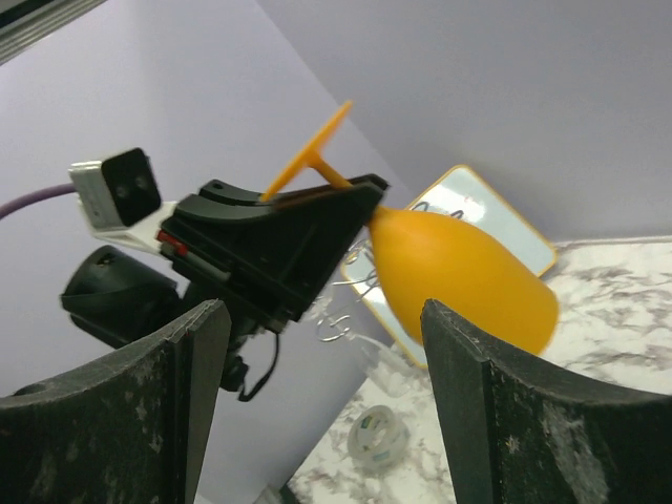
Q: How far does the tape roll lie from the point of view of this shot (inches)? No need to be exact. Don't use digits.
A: Thirty inches.
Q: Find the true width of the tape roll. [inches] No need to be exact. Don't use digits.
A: Four inches.
